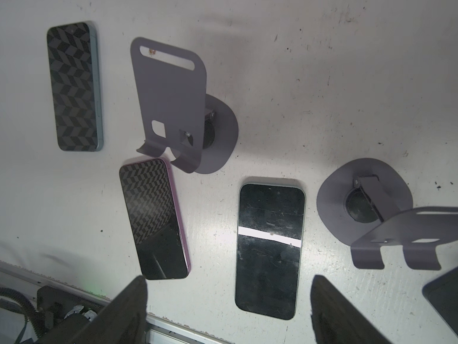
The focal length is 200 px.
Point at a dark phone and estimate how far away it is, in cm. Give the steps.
Location: (144, 176)
Opposite edges: (142, 161), (165, 278)
Span in the image = sqrt((165 - 142)^2 + (278 - 161)^2) = 119 px
Actual span: about 14.6 cm
Distance from the camera = focal length * actual span / span in the image = 200 * 14.6 / 119 = 24.5 cm
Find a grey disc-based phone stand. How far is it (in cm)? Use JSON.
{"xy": [197, 118], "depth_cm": 15.6}
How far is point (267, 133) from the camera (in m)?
0.220
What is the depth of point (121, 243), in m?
0.280
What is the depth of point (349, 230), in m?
0.207
